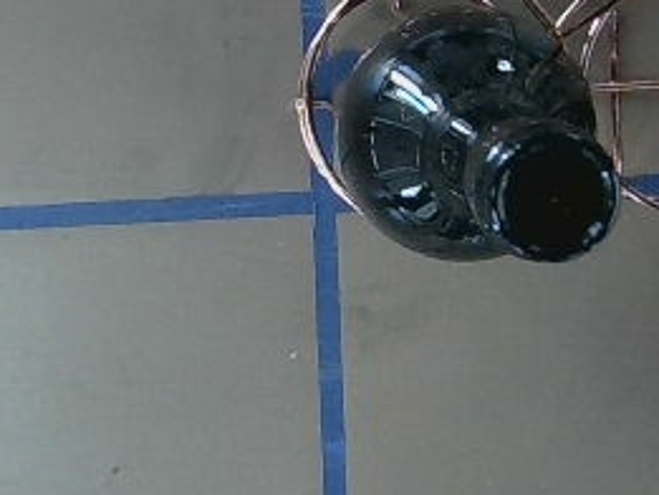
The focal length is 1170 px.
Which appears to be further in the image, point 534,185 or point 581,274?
point 581,274

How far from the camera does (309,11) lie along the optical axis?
1.558ft

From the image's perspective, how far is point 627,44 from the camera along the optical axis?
18.92 inches

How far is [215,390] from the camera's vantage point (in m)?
0.495

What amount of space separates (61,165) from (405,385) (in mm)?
171

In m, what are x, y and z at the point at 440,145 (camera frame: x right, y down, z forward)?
(0.027, -0.025, 0.287)

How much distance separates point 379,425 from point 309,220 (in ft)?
0.301

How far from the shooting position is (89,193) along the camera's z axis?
482 millimetres

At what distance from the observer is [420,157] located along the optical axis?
11.69 inches

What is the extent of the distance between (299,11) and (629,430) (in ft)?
0.735

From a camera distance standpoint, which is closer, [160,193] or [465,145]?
[465,145]

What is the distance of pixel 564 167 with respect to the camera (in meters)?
0.231

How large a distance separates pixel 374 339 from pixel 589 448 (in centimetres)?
10.2

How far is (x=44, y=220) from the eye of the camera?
0.483 meters

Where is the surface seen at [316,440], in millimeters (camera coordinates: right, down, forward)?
(-6, 81, 500)

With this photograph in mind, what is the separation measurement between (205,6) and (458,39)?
184 millimetres

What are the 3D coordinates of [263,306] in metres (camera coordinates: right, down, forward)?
(-0.028, 0.025, 0.491)

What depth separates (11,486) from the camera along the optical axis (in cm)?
49.8

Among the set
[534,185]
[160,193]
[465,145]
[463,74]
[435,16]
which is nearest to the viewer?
[534,185]

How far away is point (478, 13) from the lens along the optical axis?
32.3 cm

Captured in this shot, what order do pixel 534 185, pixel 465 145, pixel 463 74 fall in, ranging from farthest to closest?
pixel 463 74
pixel 465 145
pixel 534 185

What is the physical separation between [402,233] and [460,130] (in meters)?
0.055
